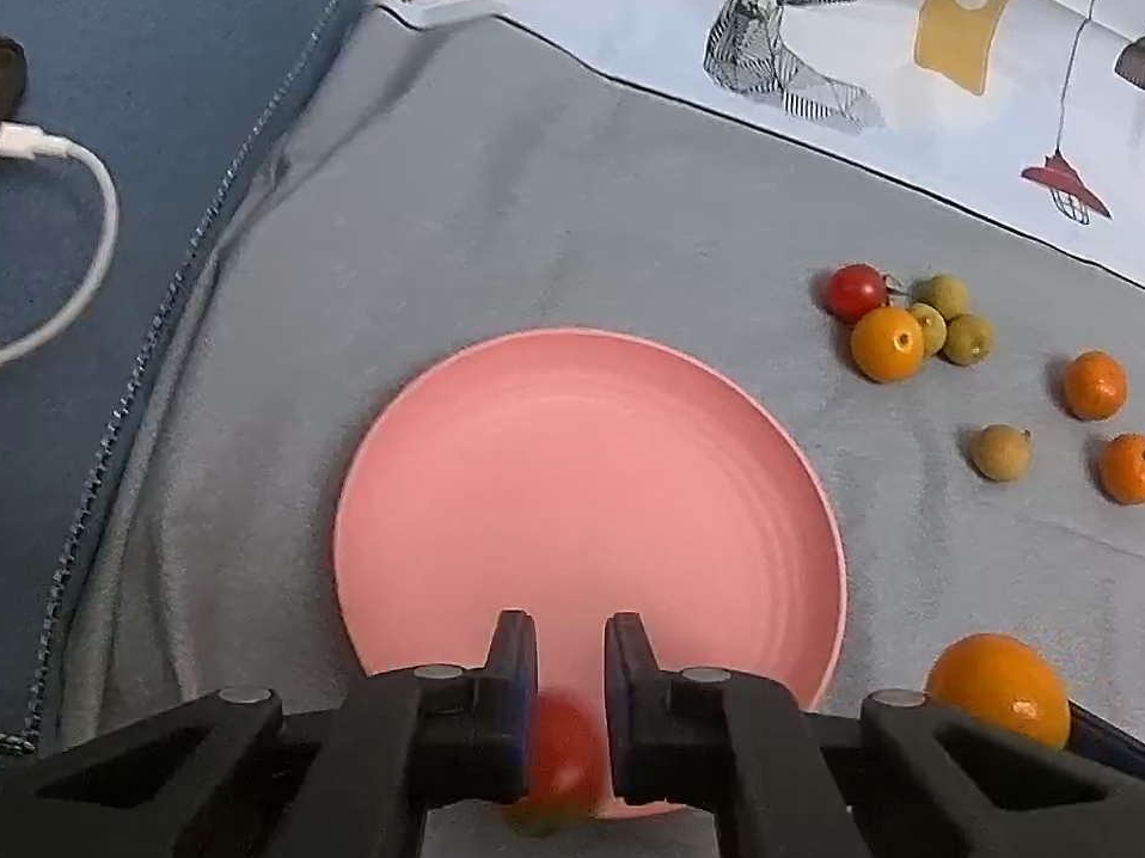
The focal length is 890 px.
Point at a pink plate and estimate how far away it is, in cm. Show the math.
Position in the image: (574, 478)
Opposite edges: (350, 469), (845, 584)
Size in the image = sqrt((845 - 350)^2 + (584 - 469)^2) = 508 px
Physical size: about 19.8 cm
Depth = focal length * physical size / size in the image = 890 * 19.8 / 508 = 34.7 cm
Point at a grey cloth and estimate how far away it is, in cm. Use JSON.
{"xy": [461, 188], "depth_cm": 42.2}
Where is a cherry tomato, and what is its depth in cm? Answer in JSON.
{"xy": [852, 289], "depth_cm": 43.3}
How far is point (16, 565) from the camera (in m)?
0.231
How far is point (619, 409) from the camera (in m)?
0.378
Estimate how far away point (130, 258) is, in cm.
28.2
